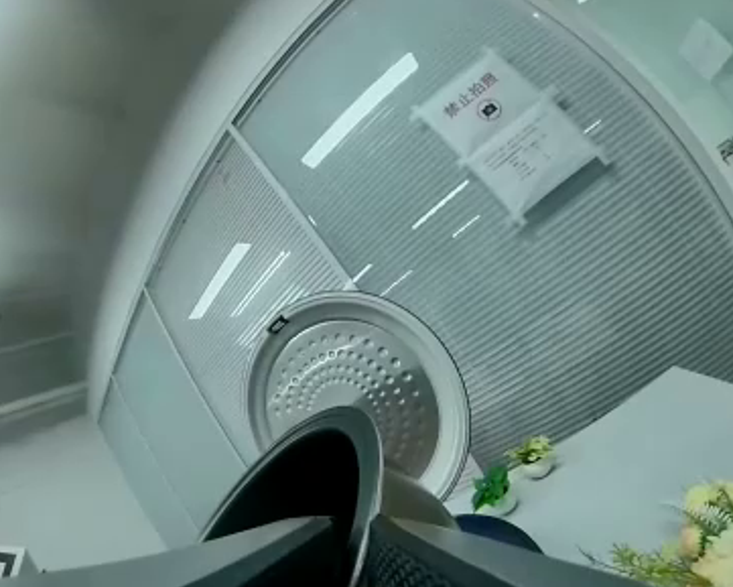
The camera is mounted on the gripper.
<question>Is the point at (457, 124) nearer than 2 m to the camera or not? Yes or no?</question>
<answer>yes</answer>
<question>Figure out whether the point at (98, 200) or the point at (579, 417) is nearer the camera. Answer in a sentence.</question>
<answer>The point at (579, 417) is closest.</answer>
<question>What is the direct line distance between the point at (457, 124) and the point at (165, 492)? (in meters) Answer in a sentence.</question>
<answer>It comes to 3.0 m.</answer>
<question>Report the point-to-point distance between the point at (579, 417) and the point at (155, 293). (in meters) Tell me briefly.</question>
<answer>roughly 2.2 m</answer>
